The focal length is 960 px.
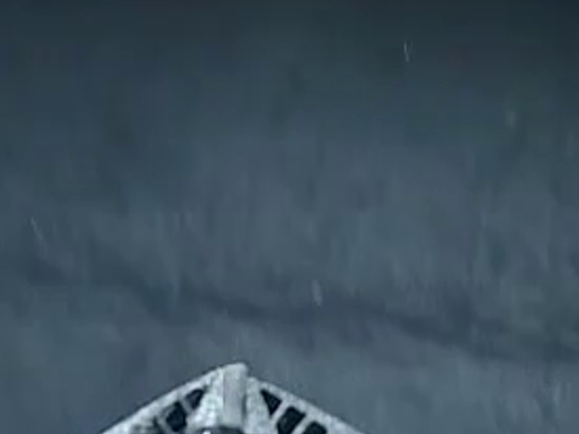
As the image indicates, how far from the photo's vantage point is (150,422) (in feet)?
0.377

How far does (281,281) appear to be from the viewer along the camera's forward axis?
25.8cm

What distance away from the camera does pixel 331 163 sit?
281mm

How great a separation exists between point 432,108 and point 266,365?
100 millimetres

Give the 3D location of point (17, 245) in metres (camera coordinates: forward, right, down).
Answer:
(0.268, -0.075, 0.008)

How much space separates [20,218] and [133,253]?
0.036 meters

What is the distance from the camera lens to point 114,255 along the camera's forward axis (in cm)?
26.5

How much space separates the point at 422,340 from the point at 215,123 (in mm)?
95

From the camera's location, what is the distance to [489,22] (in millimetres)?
316

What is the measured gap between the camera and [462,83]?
0.299 m

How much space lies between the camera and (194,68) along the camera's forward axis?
0.307 metres

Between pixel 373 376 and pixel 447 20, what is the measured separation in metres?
0.134

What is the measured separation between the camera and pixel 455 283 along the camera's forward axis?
256 mm

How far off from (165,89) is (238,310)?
0.084 meters

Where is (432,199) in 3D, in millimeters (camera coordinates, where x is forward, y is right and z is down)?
(272, 41, -5)

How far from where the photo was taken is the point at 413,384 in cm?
23.9

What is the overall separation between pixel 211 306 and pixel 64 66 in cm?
10.5

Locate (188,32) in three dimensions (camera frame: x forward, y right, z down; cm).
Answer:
(31.6, -3.3, -6.1)
